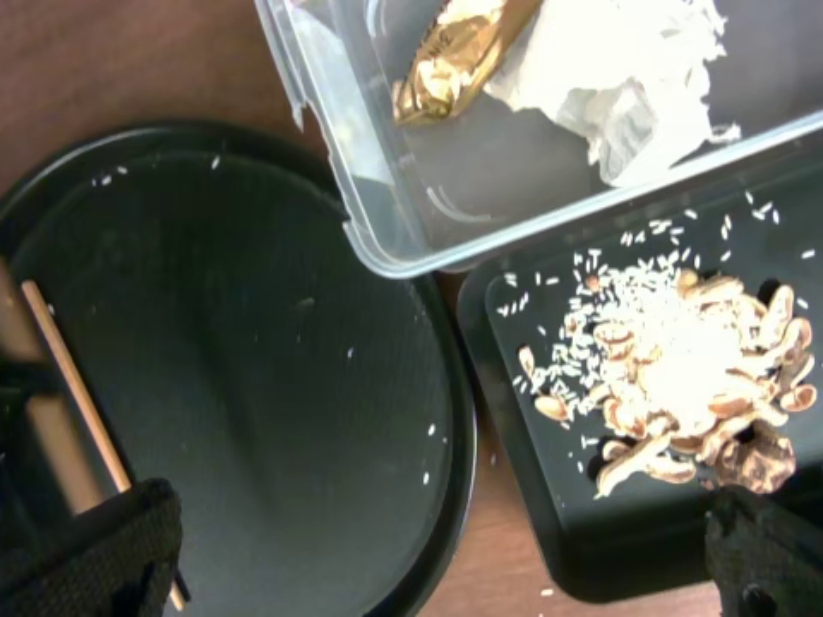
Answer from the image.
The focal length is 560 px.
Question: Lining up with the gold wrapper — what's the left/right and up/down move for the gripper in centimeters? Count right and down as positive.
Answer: [1.7, -8.4]

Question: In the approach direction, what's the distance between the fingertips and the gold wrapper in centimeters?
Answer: 24.1

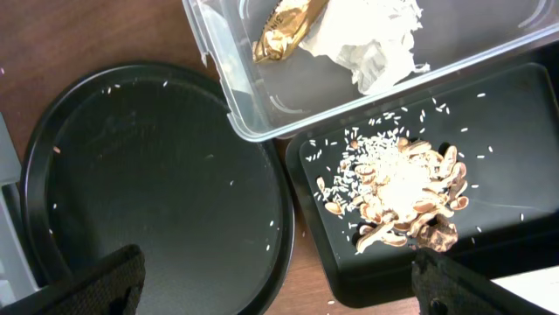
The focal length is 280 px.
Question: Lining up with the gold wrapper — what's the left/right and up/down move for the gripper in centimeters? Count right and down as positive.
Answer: [1.7, -8.4]

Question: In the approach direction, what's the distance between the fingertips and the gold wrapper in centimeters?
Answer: 24.1

